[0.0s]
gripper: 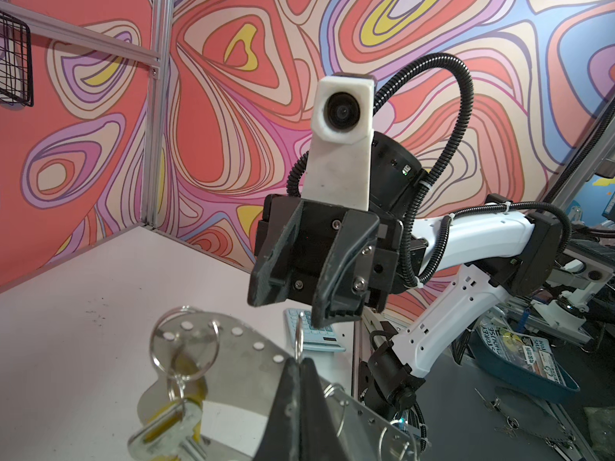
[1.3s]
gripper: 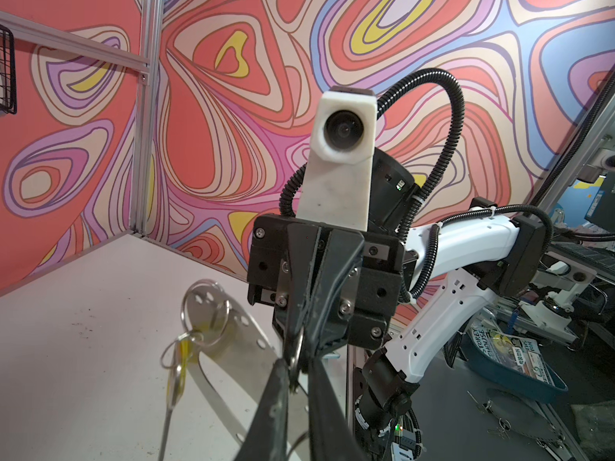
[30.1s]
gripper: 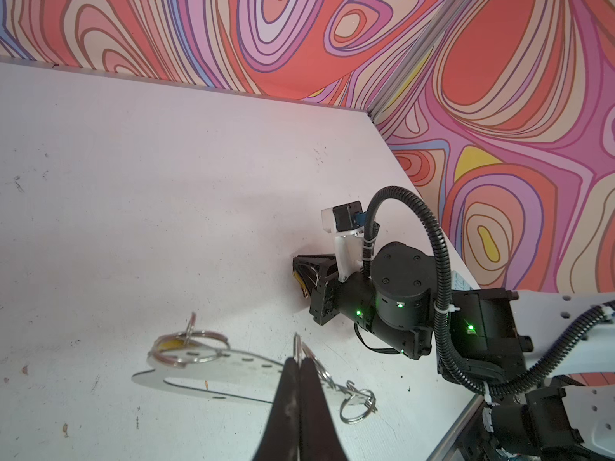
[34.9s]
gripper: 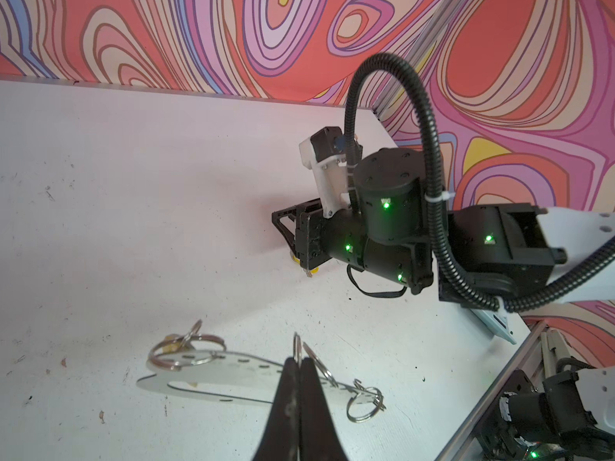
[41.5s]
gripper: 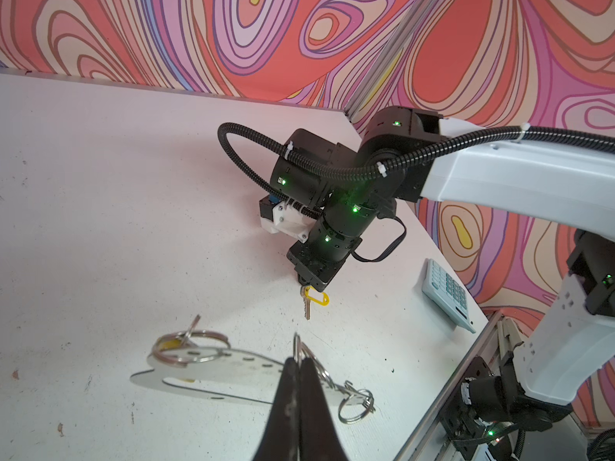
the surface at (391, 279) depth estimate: 56.9 cm.
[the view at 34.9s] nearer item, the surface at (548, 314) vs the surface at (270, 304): The surface at (270, 304).
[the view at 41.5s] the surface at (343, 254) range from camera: 34.0 cm.
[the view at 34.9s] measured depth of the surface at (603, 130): 53.7 cm.
